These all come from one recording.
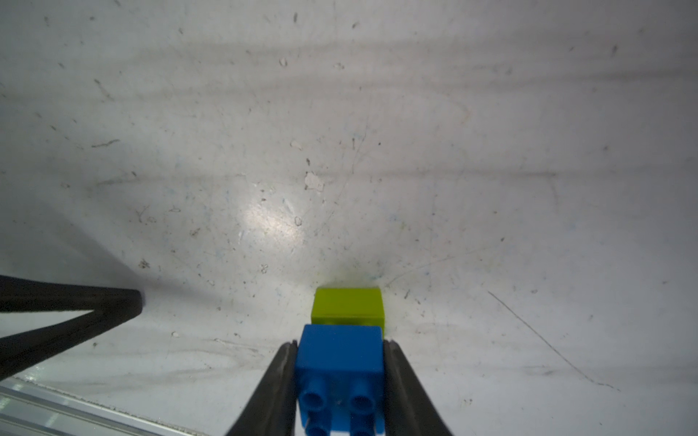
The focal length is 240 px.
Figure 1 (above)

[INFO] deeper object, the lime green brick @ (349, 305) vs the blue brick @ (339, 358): The lime green brick
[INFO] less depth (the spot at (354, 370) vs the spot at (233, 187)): The spot at (354, 370)
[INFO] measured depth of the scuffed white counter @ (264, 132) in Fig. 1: 0.099 meters
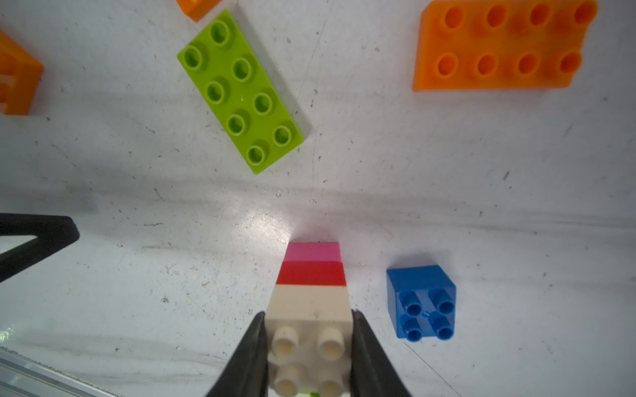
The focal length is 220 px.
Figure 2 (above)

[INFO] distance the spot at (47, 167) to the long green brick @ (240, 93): 0.132 meters
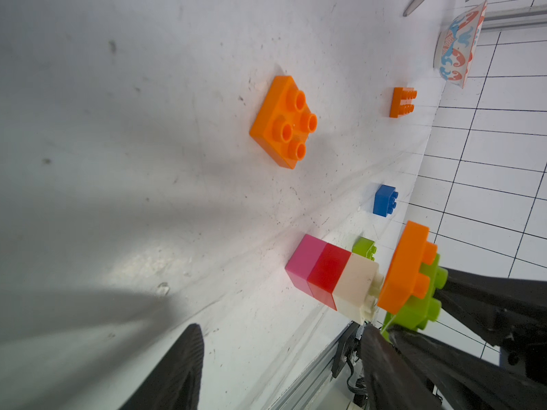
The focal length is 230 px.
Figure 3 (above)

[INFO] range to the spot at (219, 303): 0.123 meters
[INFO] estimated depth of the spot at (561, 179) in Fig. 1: 0.099 meters
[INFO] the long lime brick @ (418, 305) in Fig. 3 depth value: 0.097 meters
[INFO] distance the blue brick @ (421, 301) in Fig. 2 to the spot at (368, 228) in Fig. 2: 0.045 meters
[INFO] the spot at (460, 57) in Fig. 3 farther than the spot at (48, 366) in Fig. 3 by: 0.293 meters
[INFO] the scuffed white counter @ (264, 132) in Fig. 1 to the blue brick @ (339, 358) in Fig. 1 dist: 0.084 meters
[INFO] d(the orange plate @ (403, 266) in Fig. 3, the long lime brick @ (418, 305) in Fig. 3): 0.018 meters
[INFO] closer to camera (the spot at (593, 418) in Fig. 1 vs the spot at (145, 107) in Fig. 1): The spot at (145, 107) in Fig. 1
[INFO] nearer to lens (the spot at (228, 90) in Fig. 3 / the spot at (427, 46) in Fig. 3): The spot at (228, 90) in Fig. 3
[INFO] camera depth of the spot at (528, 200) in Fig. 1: 0.102 meters
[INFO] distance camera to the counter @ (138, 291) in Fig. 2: 0.155 meters
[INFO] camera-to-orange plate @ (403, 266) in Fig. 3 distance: 0.096 meters
